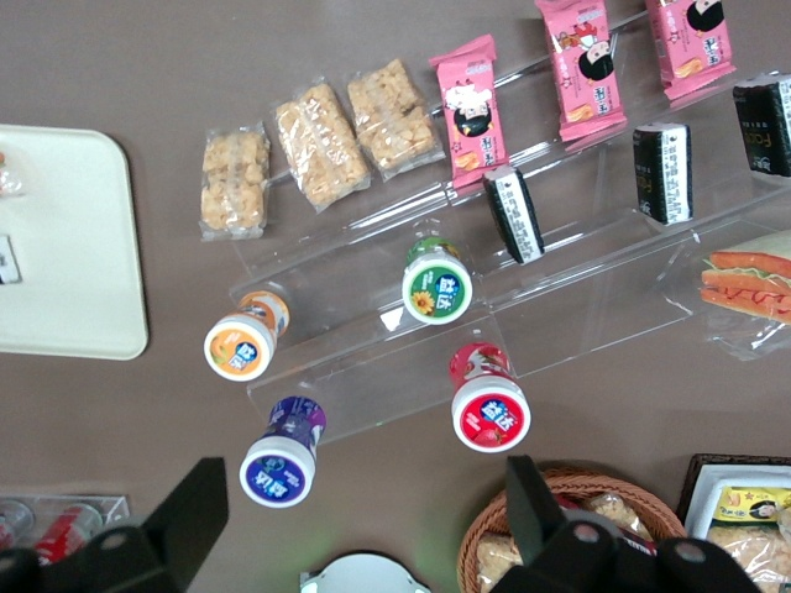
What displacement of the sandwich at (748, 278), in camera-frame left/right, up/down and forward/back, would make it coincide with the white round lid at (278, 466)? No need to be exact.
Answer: left 14 in, down 5 in, forward 0 in
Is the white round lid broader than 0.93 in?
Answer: yes
